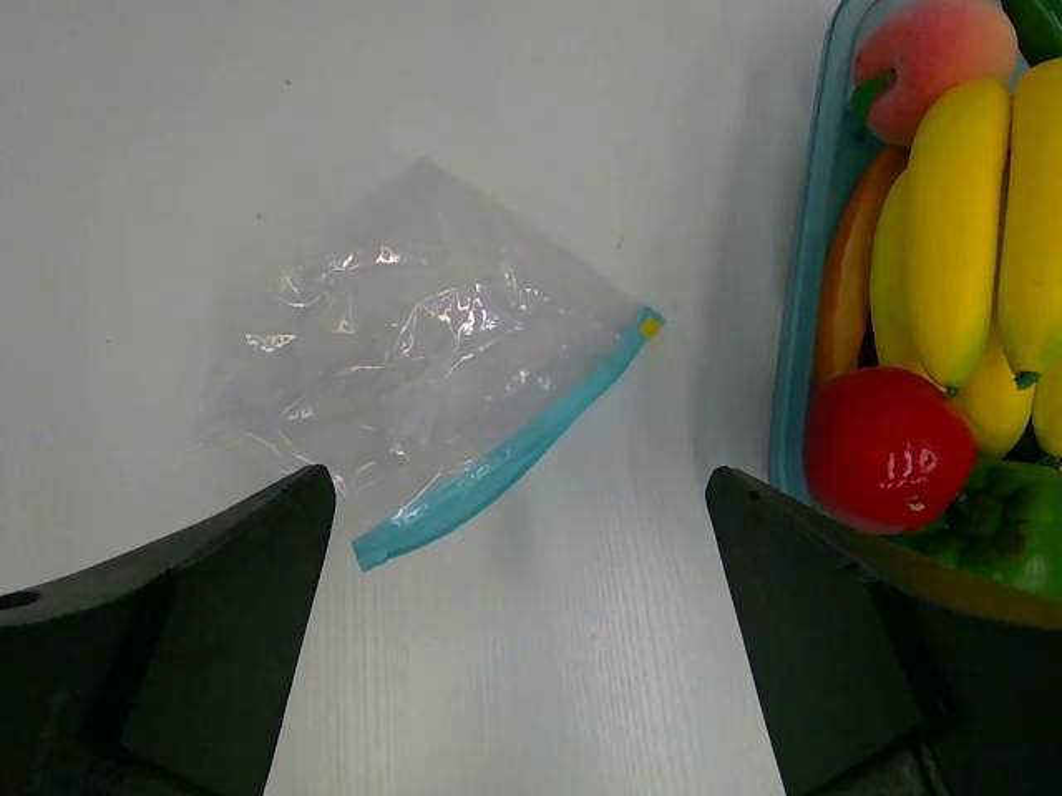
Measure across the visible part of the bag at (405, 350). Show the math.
Physical size ≈ 18.8 cm
Endpoints: (298, 257), (534, 462)
Apparent size = √((534 − 298)² + (462 − 257)²) = 313 px
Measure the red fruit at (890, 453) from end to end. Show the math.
Physical size ≈ 7.7 cm
Endpoints: (890, 368), (890, 533)
Apparent size = 533 − 368 = 165 px
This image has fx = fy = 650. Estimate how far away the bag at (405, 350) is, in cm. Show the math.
Depth = focal length × physical size / apparent size = 650 × 18.8 / 313 = 39.0 cm
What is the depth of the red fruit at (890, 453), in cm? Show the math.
Depth = focal length × physical size / apparent size = 650 × 7.7 / 165 = 30.3 cm
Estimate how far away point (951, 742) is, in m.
0.067
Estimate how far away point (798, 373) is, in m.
0.348
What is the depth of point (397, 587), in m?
0.356
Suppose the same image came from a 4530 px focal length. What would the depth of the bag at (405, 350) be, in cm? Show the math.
Depth = focal length × physical size / apparent size = 4530 × 18.8 / 313 = 272.1 cm
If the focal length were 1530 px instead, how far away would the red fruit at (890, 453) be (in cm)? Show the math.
Depth = focal length × physical size / apparent size = 1530 × 7.7 / 165 = 71.4 cm
